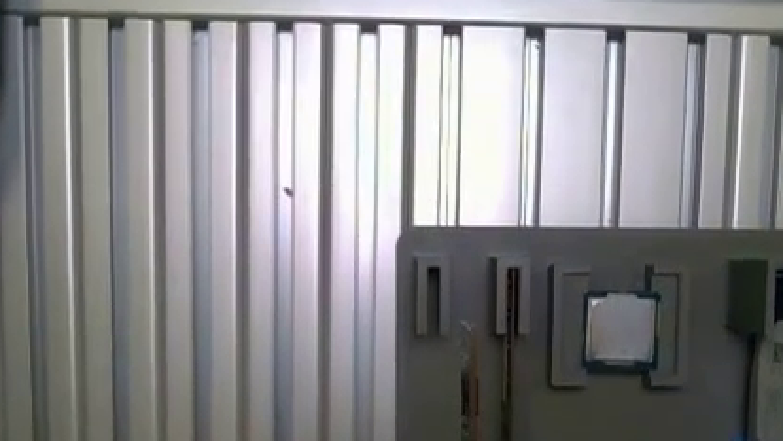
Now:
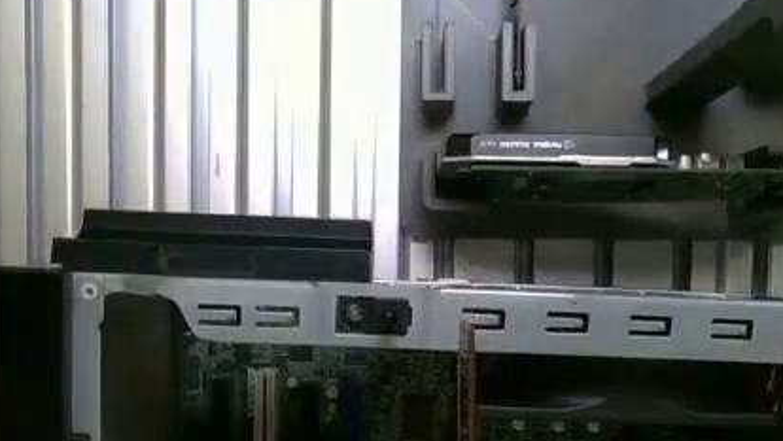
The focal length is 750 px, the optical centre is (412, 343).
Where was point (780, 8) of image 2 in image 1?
out of view
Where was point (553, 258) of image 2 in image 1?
out of view
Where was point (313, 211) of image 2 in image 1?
out of view
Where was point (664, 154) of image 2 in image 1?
out of view
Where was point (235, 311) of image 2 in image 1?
out of view
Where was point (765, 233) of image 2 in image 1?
out of view
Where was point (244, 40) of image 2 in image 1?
out of view
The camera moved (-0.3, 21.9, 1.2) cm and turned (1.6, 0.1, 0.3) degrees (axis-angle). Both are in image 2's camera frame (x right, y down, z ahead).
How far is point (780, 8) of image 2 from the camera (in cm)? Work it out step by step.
Same point in image 1: out of view, so can't triangulate
Estimated depth ≈ 22.7 cm
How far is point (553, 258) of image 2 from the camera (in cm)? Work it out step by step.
Same point in image 1: out of view, so can't triangulate
Estimated depth ≈ 36.5 cm
